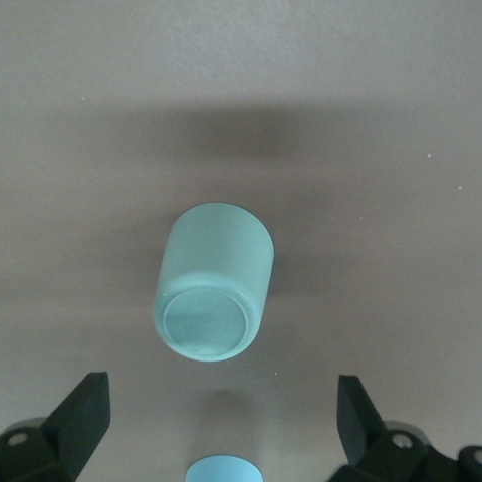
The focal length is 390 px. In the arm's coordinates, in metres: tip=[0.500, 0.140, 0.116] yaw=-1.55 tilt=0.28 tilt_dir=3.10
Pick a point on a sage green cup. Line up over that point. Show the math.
Sage green cup: at (213, 293)
Going straight down, the gripper lands at: (233, 326)
Offset right in the image ≈ -0.010 m
Offset up in the image ≈ 0.020 m
Image right, in the arm's axes = (cos(yaw), sin(yaw)) = (cos(-1.55), sin(-1.55)) = (0.021, -1.000)
Image up, in the arm's axes = (-sin(yaw), cos(yaw)) = (1.000, 0.021)
Move = offset right × image right + offset up × image up = -0.010 × (0.021, -1.000) + 0.020 × (1.000, 0.021) = (0.020, 0.010) m
Target = tip + move = (0.500, 0.140) + (0.020, 0.010) = (0.520, 0.150) m
Length of the move = √(0.020² + 0.010²) = 0.022 m
Lined up before the move (within 0.02 m)? 0.022 ≥ 0.02, so no
